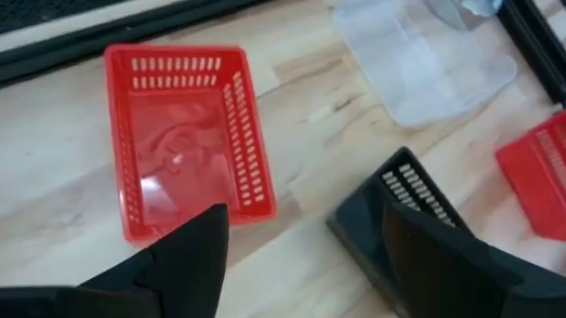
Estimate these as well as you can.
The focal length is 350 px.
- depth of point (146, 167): 0.304 metres.
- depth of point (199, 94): 0.340 metres.
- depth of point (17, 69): 0.276 metres.
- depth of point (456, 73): 0.494 metres.
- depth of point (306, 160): 0.368 metres.
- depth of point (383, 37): 0.455 metres.
